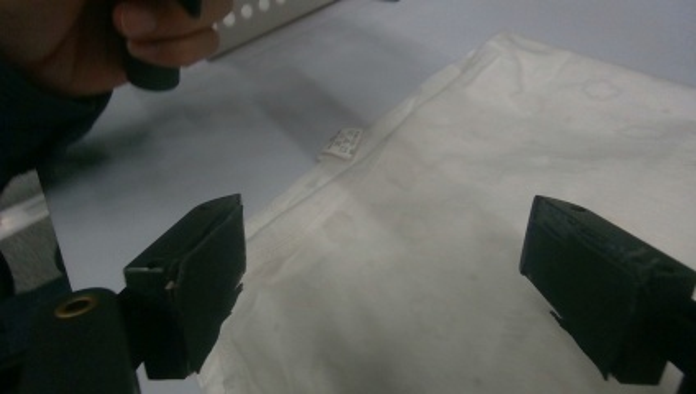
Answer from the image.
The photo shows the garment near 46,119, relative to the small label near 342,146, on the left.
The way the garment near 46,119 must go, vertically in the frame, to land at the cloth near 389,306 is down.
toward the small label near 342,146, the camera-relative depth direction for the cloth near 389,306: farther
In this shot, the vertical image direction of the small label near 342,146 with respect to the cloth near 389,306 is up.
Which way the garment near 46,119 moves to reach the cloth near 389,306, left or right in the image: right.
